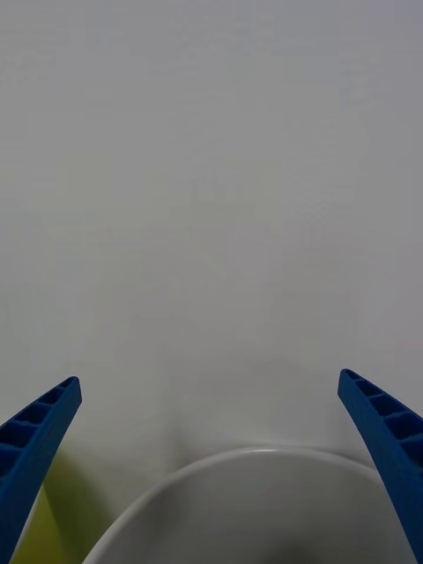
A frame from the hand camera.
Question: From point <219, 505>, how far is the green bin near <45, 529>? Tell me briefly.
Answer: 13.3 cm

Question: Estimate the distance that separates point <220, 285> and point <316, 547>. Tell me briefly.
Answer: Approximately 18.5 cm.

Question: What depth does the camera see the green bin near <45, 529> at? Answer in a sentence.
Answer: The green bin near <45, 529> sits about 24.9 cm away.

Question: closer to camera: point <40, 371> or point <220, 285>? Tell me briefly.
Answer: Going with point <220, 285>.

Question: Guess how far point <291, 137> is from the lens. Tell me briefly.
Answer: Maybe 19.0 cm.

